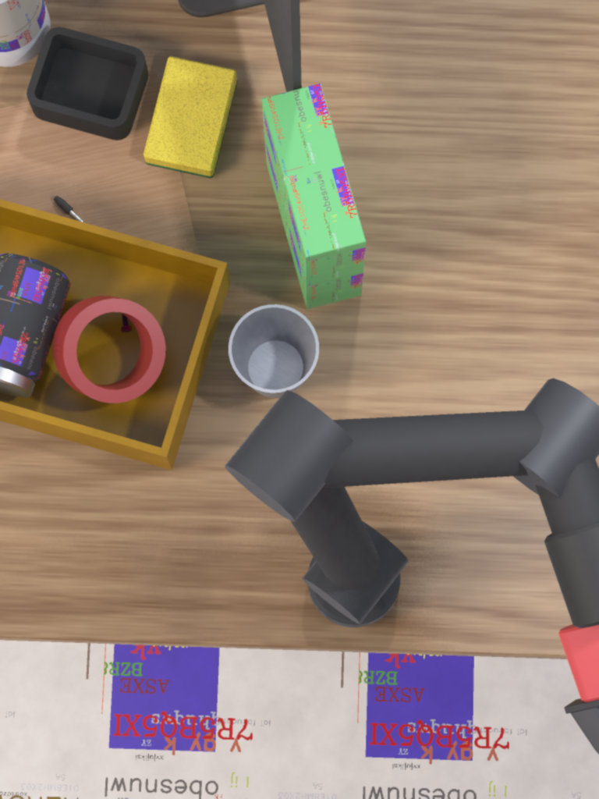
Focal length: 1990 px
<question>Is the tray seen at (87, 83) more than 5 meters from where the picture was taken?</question>
<answer>nope</answer>
<question>what is distance between the cup seen at (274, 349) and the plug seen at (66, 207)
[metres] Answer in a sentence.</question>
<answer>My estimate is 0.26 meters.</answer>
<question>How far do you reckon the tray seen at (87, 83) is from the spot at pixel (174, 442) in metres? Answer in a sentence.</question>
<answer>It comes to 0.40 meters.</answer>
<question>I'm wondering how far the spot at pixel (117, 264) is from the spot at pixel (111, 232). [metres] Tell me briefly.</question>
<answer>~0.07 meters</answer>
<question>I want to know how far the spot at pixel (381, 616) is from the spot at pixel (143, 76). [metres] Tell me briefly.</question>
<answer>0.60 meters or so.</answer>
<question>Tell me how far into the scene the spot at pixel (174, 442) sits, measured from the camera. [metres] Tell me briefly.</question>
<answer>Roughly 1.92 meters.</answer>
